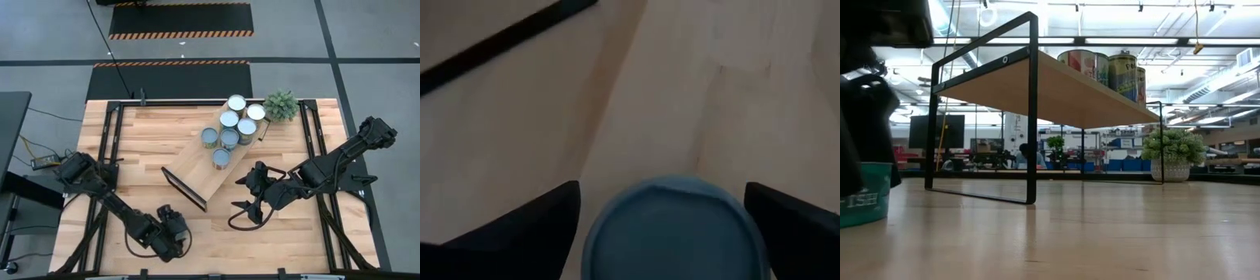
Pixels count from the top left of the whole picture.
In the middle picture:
The Euclidean distance from the gripper fingertips to the loose can seen at (x=673, y=237) is 1.8 centimetres.
